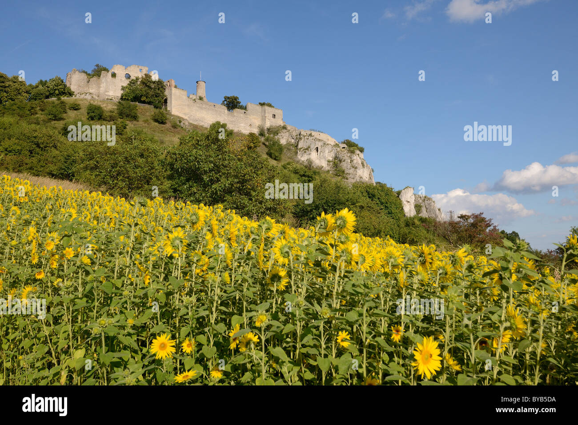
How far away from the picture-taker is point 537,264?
217 centimetres

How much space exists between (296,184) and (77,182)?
16.5 meters

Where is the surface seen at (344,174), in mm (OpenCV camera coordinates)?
(11548, -7838, 67562)

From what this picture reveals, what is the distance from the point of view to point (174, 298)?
269 centimetres

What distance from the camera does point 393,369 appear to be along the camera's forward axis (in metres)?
1.79

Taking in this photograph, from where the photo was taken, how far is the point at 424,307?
219 centimetres

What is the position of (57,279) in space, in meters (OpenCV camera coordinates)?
(-2.11, 0.61, 2.95)

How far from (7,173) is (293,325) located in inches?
622

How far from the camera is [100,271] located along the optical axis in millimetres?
2473

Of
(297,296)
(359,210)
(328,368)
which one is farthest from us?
(359,210)

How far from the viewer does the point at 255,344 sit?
7.50 feet

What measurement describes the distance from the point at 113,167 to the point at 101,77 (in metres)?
63.9

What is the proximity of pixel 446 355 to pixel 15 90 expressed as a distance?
235 ft

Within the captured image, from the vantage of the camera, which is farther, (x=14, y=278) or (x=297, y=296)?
(x=14, y=278)

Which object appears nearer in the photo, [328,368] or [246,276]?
[328,368]

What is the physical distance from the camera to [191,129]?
60.0 m

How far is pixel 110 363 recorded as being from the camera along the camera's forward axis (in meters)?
2.41

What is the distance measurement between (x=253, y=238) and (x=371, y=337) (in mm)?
1269

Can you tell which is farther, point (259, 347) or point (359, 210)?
point (359, 210)

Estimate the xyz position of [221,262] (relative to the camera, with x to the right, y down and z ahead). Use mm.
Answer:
(-541, 395, 2582)

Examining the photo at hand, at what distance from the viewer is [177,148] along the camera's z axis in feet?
67.5

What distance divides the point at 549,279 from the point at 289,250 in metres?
2.12

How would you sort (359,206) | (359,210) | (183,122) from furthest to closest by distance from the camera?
(183,122)
(359,206)
(359,210)
